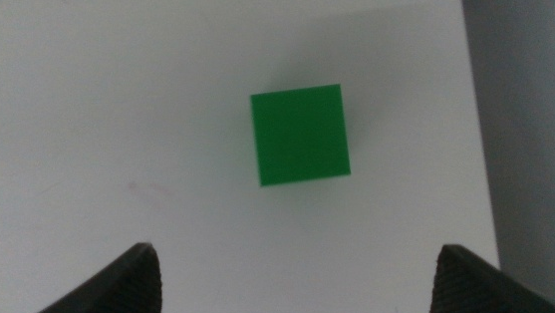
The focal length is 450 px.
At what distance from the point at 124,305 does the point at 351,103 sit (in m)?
0.22

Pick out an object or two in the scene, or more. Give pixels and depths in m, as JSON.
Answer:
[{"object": "green cube", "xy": [299, 135], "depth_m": 0.238}]

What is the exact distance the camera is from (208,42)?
28.9cm

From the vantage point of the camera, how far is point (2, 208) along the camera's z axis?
28.2 centimetres

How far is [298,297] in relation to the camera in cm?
29.0

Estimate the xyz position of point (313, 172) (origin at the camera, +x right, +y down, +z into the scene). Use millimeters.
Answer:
(19, 9, 239)

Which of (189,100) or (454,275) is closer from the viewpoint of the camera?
(454,275)

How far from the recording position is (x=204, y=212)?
288mm

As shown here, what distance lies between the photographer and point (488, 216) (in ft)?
0.96

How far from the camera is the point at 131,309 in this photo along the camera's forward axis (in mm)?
97

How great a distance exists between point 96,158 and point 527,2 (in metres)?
0.41

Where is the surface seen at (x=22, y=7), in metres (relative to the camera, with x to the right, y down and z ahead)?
(-0.160, -0.094, 0.283)

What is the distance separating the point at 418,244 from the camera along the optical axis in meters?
0.29

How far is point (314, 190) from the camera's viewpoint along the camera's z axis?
0.29 metres

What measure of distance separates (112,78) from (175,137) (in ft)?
0.18

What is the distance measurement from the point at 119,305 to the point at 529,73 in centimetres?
46.5
